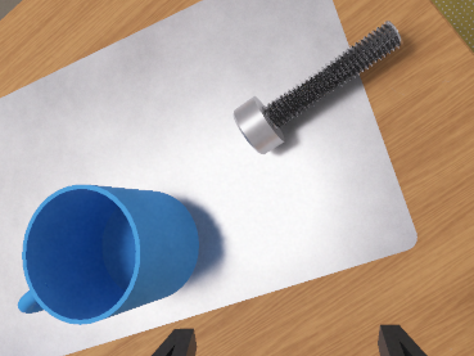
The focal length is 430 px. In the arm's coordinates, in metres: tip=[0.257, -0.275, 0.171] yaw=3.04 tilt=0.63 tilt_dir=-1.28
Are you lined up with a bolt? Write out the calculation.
Bolt: at (284, 108)
Where the gripper would land if it went straight down: (365, 252)
Offset right in the image ≈ -0.050 m
Offset up in the image ≈ 0.098 m
Image right, in the arm's axes = (cos(yaw), sin(yaw)) = (cos(3.04), sin(3.04)) = (-0.995, 0.101)
Image up, in the arm's axes = (-sin(yaw), cos(yaw)) = (-0.101, -0.995)
Move = offset right * image right + offset up * image up = -0.050 * (-0.995, 0.101) + 0.098 * (-0.101, -0.995) = (0.040, -0.103) m
New position = tip + move = (0.257, -0.275) + (0.040, -0.103) = (0.297, -0.378) m
Length of the move = sqrt(0.040^2 + (-0.103)^2) = 0.110 m
Lined up (within 0.02 m)? 0.110 >= 0.02, so no
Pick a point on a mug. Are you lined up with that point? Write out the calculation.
Mug: at (100, 252)
Where the gripper would land if it went straight down: (365, 252)
Offset right in the image ≈ -0.209 m
Offset up in the image ≈ -0.002 m
Image right, in the arm's axes = (cos(yaw), sin(yaw)) = (cos(3.04), sin(3.04)) = (-0.995, 0.101)
Image up, in the arm's axes = (-sin(yaw), cos(yaw)) = (-0.101, -0.995)
Move = offset right * image right + offset up * image up = -0.209 * (-0.995, 0.101) + (-0.002) * (-0.101, -0.995) = (0.208, -0.019) m
New position = tip + move = (0.257, -0.275) + (0.208, -0.019) = (0.465, -0.294) m
Length of the move = sqrt(0.208^2 + (-0.019)^2) = 0.209 m
Lined up (within 0.02 m)? 0.209 >= 0.02, so no
